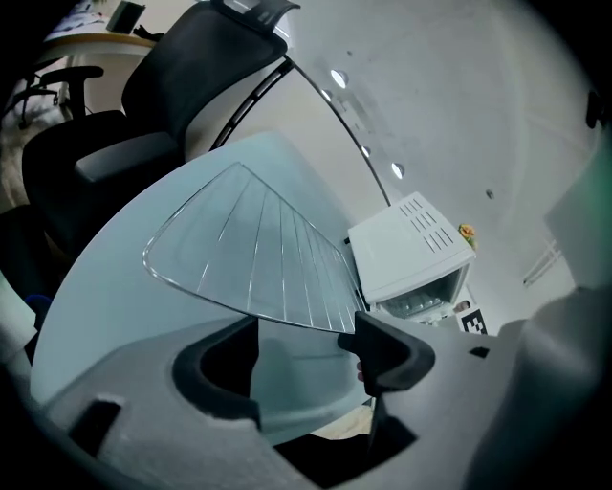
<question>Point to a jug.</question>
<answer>jug not found</answer>
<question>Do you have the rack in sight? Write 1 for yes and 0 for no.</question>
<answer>1</answer>
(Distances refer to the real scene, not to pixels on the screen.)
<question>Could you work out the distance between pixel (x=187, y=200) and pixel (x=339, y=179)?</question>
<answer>28in</answer>
